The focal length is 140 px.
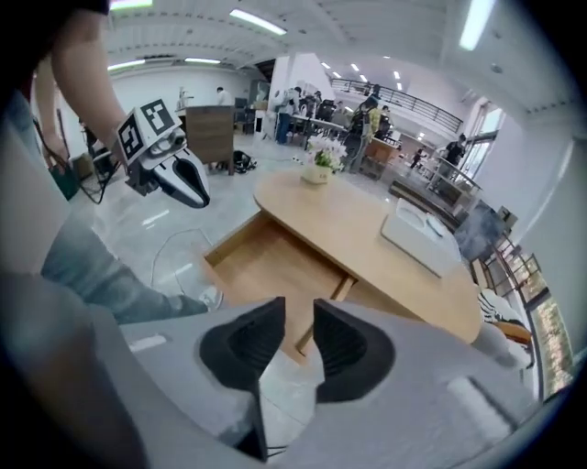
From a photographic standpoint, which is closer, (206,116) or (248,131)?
(206,116)

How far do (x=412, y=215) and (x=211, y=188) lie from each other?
1.633 metres

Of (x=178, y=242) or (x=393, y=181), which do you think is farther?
(x=393, y=181)

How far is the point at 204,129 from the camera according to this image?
0.990m

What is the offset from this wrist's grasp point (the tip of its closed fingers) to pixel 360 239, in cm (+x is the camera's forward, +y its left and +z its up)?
(27.0, -19.2, 2.6)

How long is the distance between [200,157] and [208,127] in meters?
0.300

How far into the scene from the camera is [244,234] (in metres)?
0.437

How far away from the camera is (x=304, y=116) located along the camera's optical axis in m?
3.123

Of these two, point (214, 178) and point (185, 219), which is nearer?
point (185, 219)

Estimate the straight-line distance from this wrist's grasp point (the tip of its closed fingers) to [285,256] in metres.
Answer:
0.324

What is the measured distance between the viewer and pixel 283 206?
0.423m

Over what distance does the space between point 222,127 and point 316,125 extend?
2.857 m

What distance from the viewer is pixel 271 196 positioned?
0.454m

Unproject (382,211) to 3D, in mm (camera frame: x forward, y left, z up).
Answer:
(538, -372, 82)

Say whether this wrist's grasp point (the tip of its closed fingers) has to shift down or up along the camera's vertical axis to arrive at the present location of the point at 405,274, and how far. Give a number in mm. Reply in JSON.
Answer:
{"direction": "down", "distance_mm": 66}

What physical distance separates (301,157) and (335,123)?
4.830 ft

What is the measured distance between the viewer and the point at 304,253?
0.439m

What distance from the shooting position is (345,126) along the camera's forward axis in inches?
113.20

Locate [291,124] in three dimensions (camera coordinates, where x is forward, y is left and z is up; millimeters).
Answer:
(3355, 147, 3003)

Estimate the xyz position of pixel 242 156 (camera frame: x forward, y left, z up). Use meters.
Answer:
(1.842, 0.799, 1.103)

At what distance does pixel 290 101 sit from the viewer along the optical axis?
254.3 cm

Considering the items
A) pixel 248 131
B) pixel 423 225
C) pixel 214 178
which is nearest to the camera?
pixel 423 225

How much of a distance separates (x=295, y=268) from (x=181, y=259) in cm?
76.2

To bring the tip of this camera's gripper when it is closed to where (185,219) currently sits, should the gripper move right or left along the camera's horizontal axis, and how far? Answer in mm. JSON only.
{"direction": "left", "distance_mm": 868}

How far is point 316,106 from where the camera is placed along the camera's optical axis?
10.492 feet

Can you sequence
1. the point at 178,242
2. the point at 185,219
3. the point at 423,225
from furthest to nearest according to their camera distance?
the point at 185,219
the point at 178,242
the point at 423,225

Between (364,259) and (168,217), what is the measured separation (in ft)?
4.491
